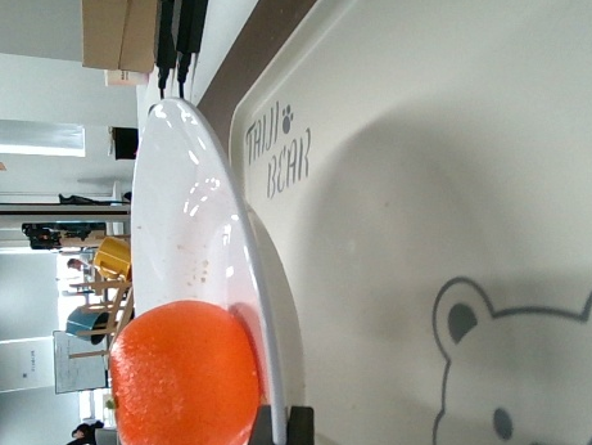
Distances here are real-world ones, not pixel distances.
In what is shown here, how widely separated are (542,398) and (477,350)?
0.03 metres

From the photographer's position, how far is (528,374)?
0.15 metres

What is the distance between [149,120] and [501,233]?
161 mm

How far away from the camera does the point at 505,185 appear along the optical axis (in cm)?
15.9

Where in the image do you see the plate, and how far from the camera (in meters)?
(203, 229), 0.246 meters

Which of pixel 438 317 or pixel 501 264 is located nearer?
pixel 501 264

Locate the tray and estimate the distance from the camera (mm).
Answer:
(524, 203), 151 mm

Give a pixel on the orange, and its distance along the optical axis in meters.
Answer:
[184,383], 0.191 meters

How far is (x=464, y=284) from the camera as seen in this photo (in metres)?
0.18

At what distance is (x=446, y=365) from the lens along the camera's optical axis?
0.18 meters

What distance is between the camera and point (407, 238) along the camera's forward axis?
0.21 meters

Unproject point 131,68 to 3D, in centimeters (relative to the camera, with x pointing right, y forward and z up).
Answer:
(-31.2, 98.3, 29.1)

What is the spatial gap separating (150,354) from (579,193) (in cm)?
16.0

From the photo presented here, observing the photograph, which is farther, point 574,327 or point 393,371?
point 393,371

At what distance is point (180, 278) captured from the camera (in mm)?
272

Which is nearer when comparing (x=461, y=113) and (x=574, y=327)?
(x=574, y=327)

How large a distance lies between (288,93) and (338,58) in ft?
0.24

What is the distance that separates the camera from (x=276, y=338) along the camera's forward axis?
141mm

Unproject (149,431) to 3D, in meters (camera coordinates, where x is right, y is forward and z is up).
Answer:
(-0.056, 0.187, -0.080)

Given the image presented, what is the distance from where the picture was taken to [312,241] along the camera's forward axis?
11.74 inches
